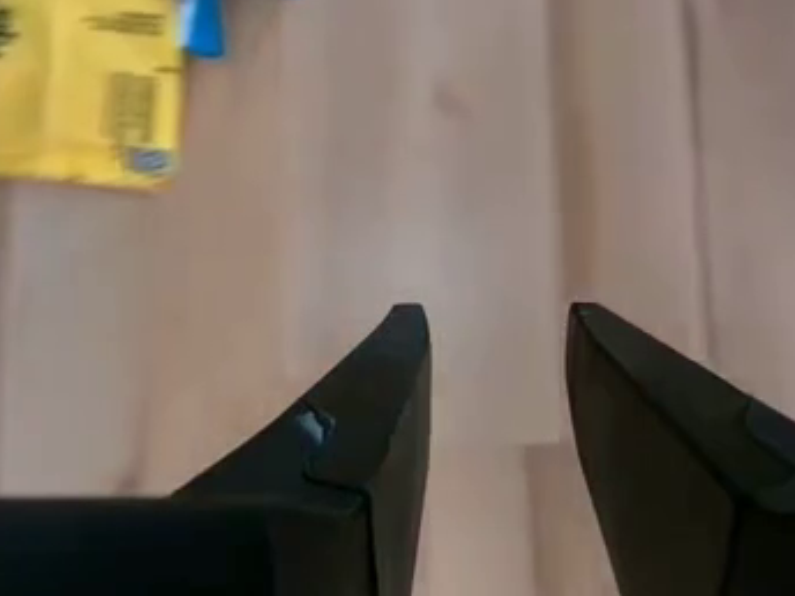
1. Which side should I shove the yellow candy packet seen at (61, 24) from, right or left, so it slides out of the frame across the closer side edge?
right
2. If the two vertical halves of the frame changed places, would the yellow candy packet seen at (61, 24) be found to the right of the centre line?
yes
